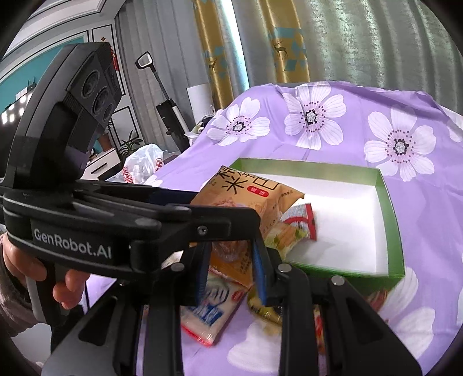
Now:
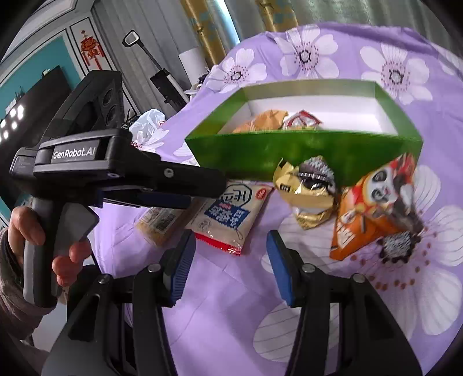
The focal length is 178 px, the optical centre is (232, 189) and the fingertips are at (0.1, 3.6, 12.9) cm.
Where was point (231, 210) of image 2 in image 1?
[207, 307]
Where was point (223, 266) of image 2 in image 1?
[196, 350]
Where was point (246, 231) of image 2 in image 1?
[218, 329]
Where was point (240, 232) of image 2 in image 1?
[212, 330]
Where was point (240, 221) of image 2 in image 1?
[213, 321]
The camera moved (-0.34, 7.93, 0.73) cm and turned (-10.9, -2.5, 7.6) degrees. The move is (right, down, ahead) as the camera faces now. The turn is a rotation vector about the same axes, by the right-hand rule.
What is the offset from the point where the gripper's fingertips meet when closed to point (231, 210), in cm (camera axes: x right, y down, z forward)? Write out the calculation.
In image 1: (207, 307)
Lens distortion: too large to triangulate
Depth: about 18.1 cm
Right of the camera = (x - centre x) * depth / focal length = (231 - 232) * 18.1 / 178 = -0.1 cm
Down from the camera = (y - centre y) * depth / focal length = (210 - 189) * 18.1 / 178 = 2.1 cm
From the fingertips = (right, down, depth) - fingertips = (-0.1, 2.1, 18.1) - (0.1, 3.6, 12.9) = (-0.2, -1.5, 5.2) cm
Would the fingertips close on that exact spot? no
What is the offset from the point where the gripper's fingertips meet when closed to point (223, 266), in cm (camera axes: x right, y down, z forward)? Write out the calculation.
In image 1: (196, 350)
Lens distortion: too large to triangulate
Depth: about 15.0 cm
Right of the camera: about -0.8 cm
Down from the camera: about 7.0 cm
From the fingertips = (right, down, depth) - fingertips = (-0.8, 7.0, 15.0) - (0.1, 3.6, 12.9) = (-0.9, 3.4, 2.1) cm
Would the fingertips close on that exact spot? no
